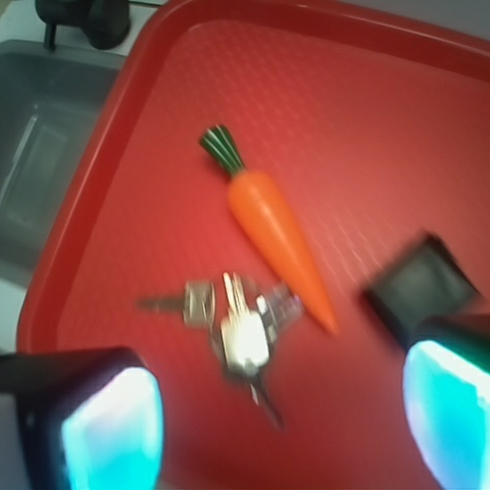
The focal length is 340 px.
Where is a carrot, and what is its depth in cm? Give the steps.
Position in the image: (277, 234)
Endpoints: (208, 129), (336, 322)
Size in pixels = sqrt((336 - 208)^2 + (322 - 129)^2) = 232 px
True size ≈ 13.6 cm
Distance from the camera = focal length * true size / size in pixels = 340 * 13.6 / 232 = 19.9 cm
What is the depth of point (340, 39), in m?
0.22
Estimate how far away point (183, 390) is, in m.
0.19
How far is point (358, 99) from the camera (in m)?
0.21
